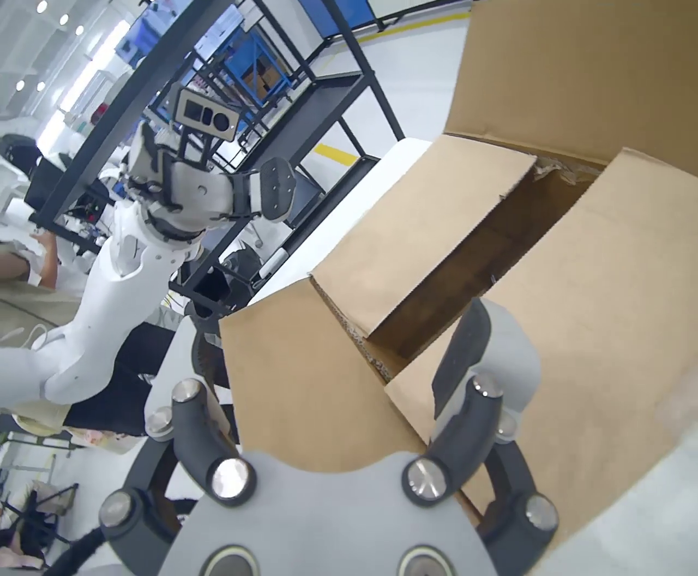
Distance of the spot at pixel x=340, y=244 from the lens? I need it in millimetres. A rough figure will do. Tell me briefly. About 320 millimeters from the camera.
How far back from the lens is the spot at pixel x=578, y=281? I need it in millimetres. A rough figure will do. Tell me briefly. Maybe 158 millimeters.
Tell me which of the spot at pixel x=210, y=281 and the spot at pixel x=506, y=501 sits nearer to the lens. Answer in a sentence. Pretty sure it's the spot at pixel x=506, y=501.
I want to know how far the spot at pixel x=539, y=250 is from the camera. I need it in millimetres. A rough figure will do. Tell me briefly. Depth: 178 millimeters.
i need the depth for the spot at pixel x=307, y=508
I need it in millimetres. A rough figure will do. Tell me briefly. 54 millimeters from the camera.
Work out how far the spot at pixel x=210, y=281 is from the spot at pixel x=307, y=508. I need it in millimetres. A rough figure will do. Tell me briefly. Roughly 1382 millimeters in a straight line.
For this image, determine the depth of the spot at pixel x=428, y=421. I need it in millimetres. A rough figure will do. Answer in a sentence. The depth is 169 millimeters.
